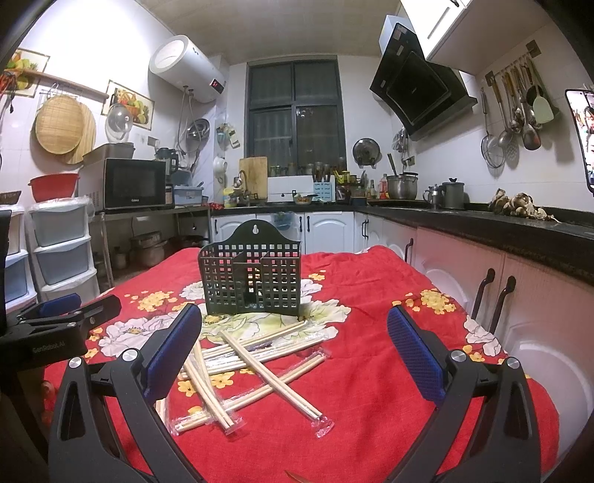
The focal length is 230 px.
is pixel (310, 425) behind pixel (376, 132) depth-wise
no
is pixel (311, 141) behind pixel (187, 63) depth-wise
yes
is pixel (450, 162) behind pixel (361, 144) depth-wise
no
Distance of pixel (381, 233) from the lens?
107 centimeters
